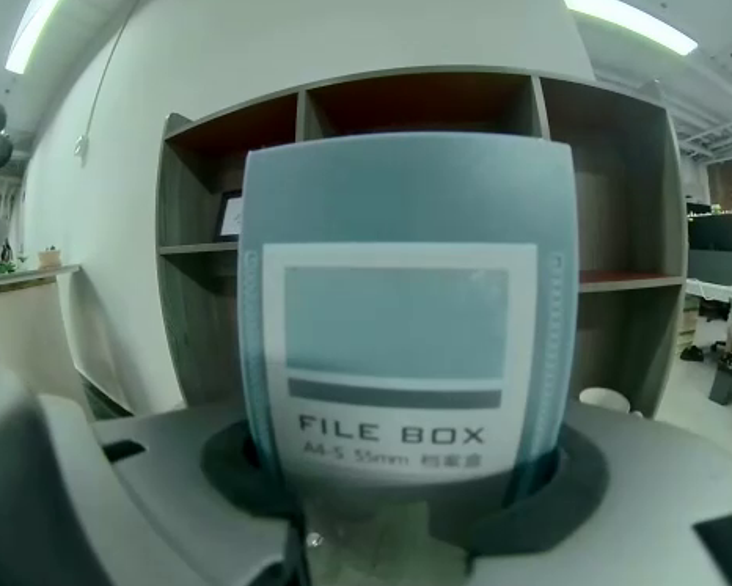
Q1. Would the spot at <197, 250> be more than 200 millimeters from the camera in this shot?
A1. Yep.

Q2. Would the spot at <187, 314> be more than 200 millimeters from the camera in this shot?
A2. Yep.

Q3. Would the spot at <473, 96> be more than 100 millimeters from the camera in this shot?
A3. Yep.

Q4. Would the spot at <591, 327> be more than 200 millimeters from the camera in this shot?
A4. Yep.

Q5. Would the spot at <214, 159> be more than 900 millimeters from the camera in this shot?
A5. Nope.

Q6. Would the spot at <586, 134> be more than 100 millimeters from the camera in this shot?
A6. Yep.

